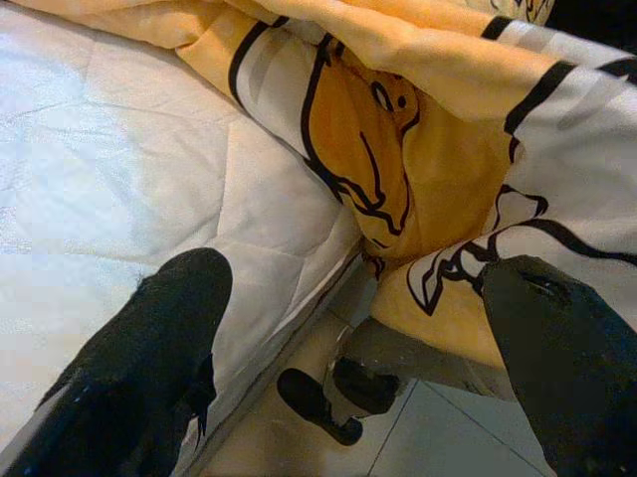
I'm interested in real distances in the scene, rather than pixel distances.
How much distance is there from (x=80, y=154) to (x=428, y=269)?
9.17 inches

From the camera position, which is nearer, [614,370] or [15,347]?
[614,370]

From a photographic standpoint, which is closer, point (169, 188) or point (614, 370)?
point (614, 370)

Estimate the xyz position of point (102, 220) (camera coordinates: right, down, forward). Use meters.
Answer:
(-0.124, -0.012, 0.228)

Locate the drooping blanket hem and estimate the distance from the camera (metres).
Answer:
(398, 148), 0.299 metres

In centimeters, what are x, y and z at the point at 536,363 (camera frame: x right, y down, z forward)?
(4.1, 2.4, 7.8)

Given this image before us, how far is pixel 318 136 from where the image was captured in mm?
286

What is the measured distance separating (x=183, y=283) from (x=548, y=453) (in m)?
0.07

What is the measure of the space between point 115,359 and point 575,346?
0.07 metres

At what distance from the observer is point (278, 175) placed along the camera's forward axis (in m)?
0.28

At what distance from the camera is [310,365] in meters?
0.81

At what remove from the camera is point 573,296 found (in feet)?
0.26

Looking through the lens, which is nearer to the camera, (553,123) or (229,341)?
(553,123)

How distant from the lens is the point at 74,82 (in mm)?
259

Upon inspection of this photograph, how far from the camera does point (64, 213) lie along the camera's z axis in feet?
0.73

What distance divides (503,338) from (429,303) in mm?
196

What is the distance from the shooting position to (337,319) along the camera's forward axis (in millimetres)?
863

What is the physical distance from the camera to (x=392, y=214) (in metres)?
0.31
